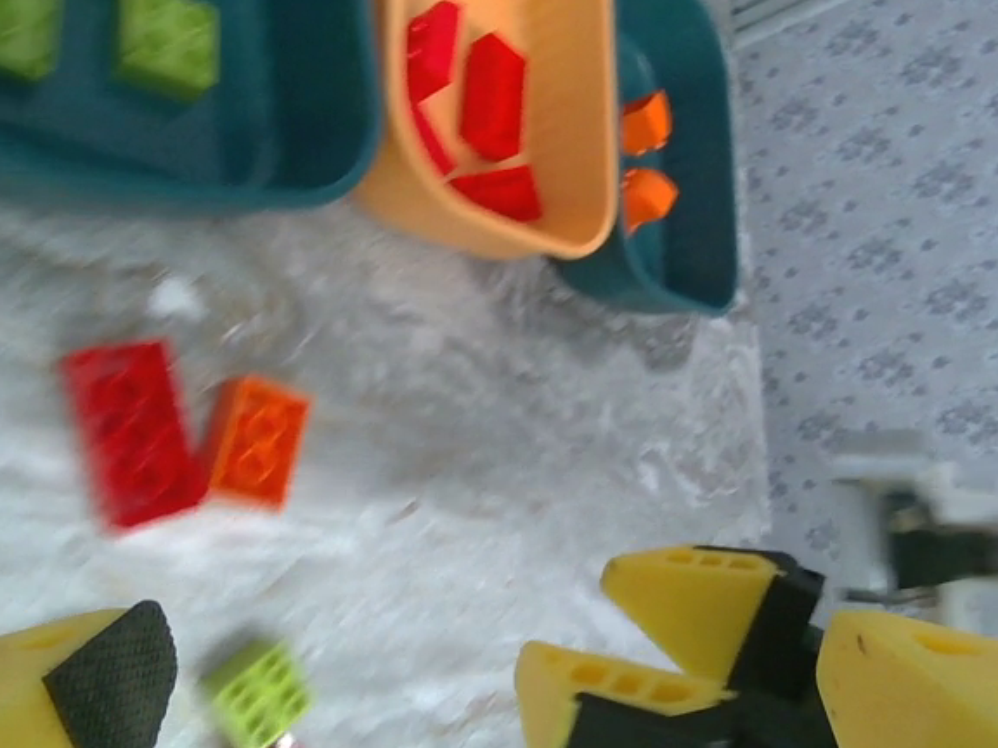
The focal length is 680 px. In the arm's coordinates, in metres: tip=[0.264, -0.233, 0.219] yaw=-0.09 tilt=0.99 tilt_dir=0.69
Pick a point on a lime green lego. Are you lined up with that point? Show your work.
Lime green lego: pixel (257, 693)
Where the gripper would land if lowered vertically: (54, 567)
Gap right in the picture: about 0.068 m
Gap up in the picture: about -0.050 m
Picture right, in the arm's axes = (cos(yaw), sin(yaw)) = (cos(-0.09), sin(-0.09)) = (0.996, -0.090)
Picture up, in the arm's axes = (-sin(yaw), cos(yaw)) = (0.090, 0.996)
Move = gap right * picture right + gap up * picture up = 0.068 * (0.996, -0.090) + (-0.050) * (0.090, 0.996) = (0.063, -0.056) m
New position = tip + move = (0.264, -0.233) + (0.063, -0.056) = (0.327, -0.289) m
Length of the move = sqrt(0.063^2 + (-0.056)^2) = 0.084 m
Lined up (within 0.02 m)? 0.084 >= 0.02, so no
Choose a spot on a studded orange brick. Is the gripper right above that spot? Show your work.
Studded orange brick: pixel (257, 425)
Where the gripper would land if lowered vertically: (54, 567)
Gap right in the picture: about 0.062 m
Gap up in the picture: about 0.054 m
Picture right, in the arm's axes = (cos(yaw), sin(yaw)) = (cos(-0.09), sin(-0.09)) = (0.996, -0.090)
Picture up, in the arm's axes = (-sin(yaw), cos(yaw)) = (0.090, 0.996)
Move = gap right * picture right + gap up * picture up = 0.062 * (0.996, -0.090) + 0.054 * (0.090, 0.996) = (0.067, 0.048) m
New position = tip + move = (0.264, -0.233) + (0.067, 0.048) = (0.331, -0.185) m
Length of the move = sqrt(0.067^2 + 0.048^2) = 0.082 m
Lined up (within 0.02 m)? 0.082 >= 0.02, so no
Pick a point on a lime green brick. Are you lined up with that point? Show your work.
Lime green brick: pixel (168, 32)
Where the gripper would land if lowered vertically: (54, 567)
Gap right in the picture: about 0.011 m
Gap up in the picture: about 0.199 m
Picture right, in the arm's axes = (cos(yaw), sin(yaw)) = (cos(-0.09), sin(-0.09)) = (0.996, -0.090)
Picture up, in the arm's axes = (-sin(yaw), cos(yaw)) = (0.090, 0.996)
Move = gap right * picture right + gap up * picture up = 0.011 * (0.996, -0.090) + 0.199 * (0.090, 0.996) = (0.029, 0.197) m
New position = tip + move = (0.264, -0.233) + (0.029, 0.197) = (0.293, -0.036) m
Length of the move = sqrt(0.029^2 + 0.197^2) = 0.199 m
Lined up (within 0.02 m)? 0.199 >= 0.02, so no
